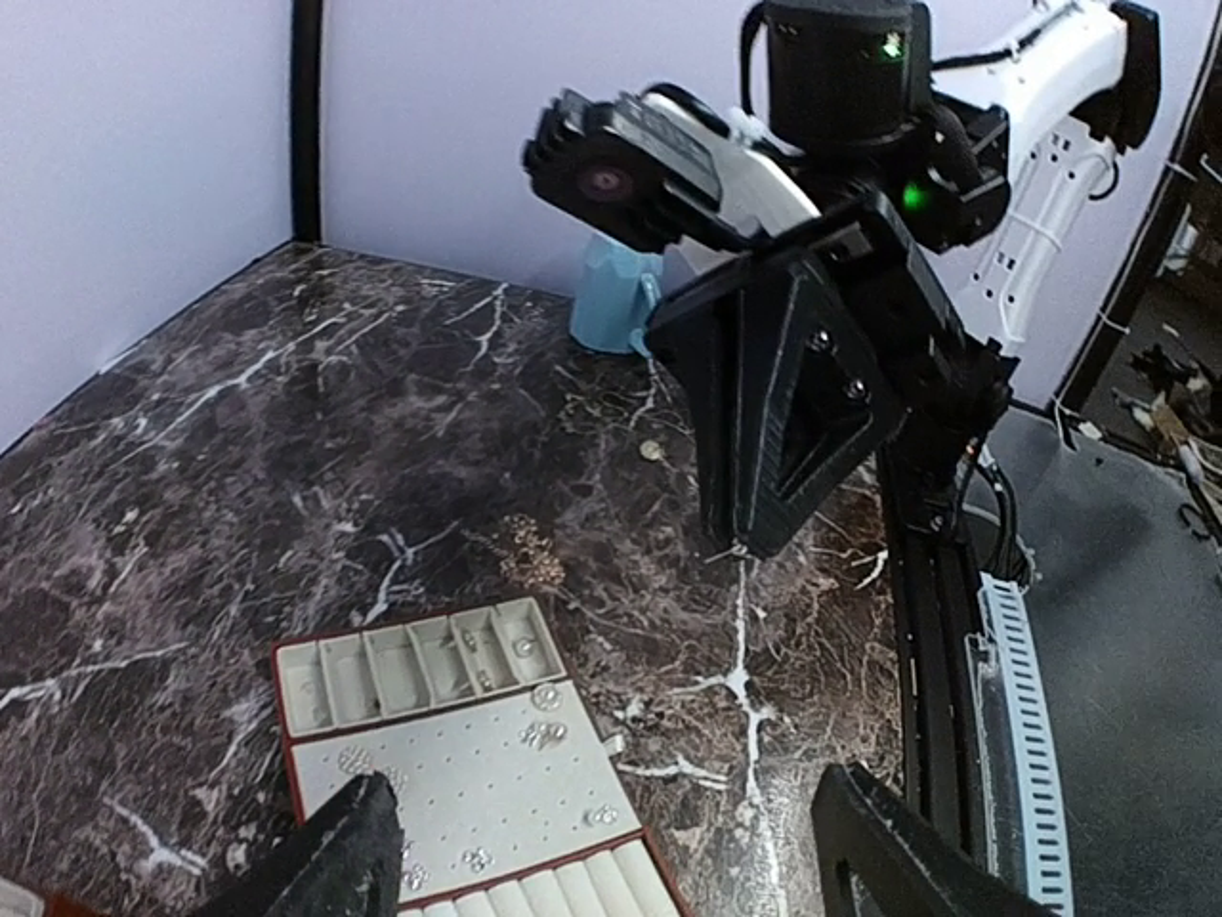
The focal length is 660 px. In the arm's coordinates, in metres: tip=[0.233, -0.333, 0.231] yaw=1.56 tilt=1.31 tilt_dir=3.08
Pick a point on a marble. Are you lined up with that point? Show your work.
Marble: at (354, 440)
Going straight down, the gripper lands: below the image
Offset right in the image ≈ -0.157 m
Offset up in the image ≈ 0.343 m
Image right, in the arm's axes = (cos(yaw), sin(yaw)) = (cos(1.56), sin(1.56)) = (0.011, 1.000)
Image up, in the arm's axes = (-sin(yaw), cos(yaw)) = (-1.000, 0.011)
Move = offset right × image right + offset up × image up = -0.157 × (0.011, 1.000) + 0.343 × (-1.000, 0.011) = (-0.345, -0.153) m
Goal = tip + move = (0.233, -0.333) + (-0.345, -0.153) = (-0.112, -0.486) m
Distance to move = √((-0.345)² + (-0.153)²) = 0.377 m
Lined up (within 0.02 m)? 0.377 ≥ 0.02, so no
